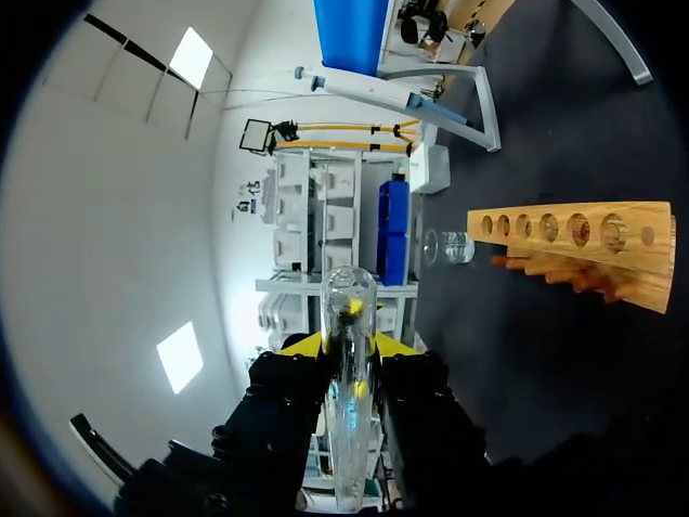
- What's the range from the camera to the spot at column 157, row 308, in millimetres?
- approximately 1499mm
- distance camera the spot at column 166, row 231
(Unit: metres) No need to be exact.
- approximately 1.62m
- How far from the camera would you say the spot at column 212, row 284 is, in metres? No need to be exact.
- approximately 2.48m
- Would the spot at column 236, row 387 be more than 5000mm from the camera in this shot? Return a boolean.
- false
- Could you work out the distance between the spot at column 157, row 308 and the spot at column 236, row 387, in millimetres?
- approximately 2012mm
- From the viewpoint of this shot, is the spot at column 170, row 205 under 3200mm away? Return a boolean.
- true
